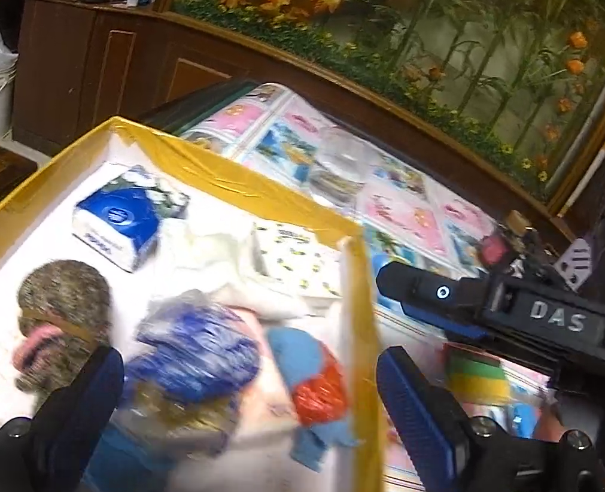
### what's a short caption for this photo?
gripper over a bin of mixed items

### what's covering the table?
a colorful patterned tablecloth

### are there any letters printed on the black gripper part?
yes, there are

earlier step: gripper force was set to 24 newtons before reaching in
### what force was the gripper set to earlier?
24 newtons

### What's the range from the camera to the box at 358,325? In centimeters, please. Round it. Write numbers in words.
twenty-six centimetres

